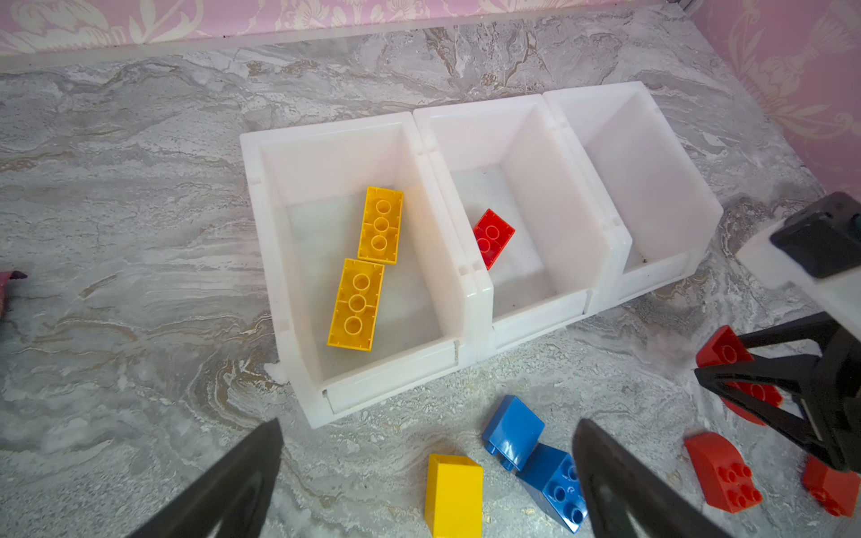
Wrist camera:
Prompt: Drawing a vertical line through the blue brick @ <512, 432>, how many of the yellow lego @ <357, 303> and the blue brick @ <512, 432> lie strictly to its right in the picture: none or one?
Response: none

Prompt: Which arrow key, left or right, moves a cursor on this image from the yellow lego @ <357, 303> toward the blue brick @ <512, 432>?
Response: right

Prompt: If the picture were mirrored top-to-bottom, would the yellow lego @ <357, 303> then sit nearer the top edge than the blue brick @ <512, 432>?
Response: no

